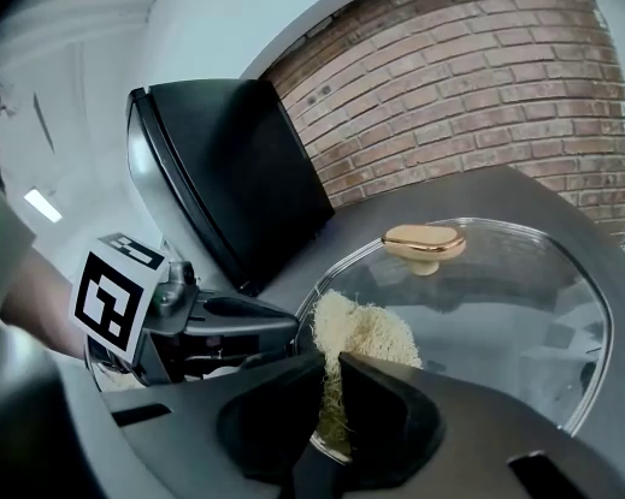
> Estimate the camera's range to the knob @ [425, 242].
The z-distance from the camera to the knob @ [425, 242] is 114 millimetres.
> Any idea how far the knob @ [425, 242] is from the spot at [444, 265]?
The Euclidean distance from the knob @ [425, 242] to the spot at [444, 265] measures 96 millimetres.
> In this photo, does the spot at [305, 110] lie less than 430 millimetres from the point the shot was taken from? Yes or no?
no
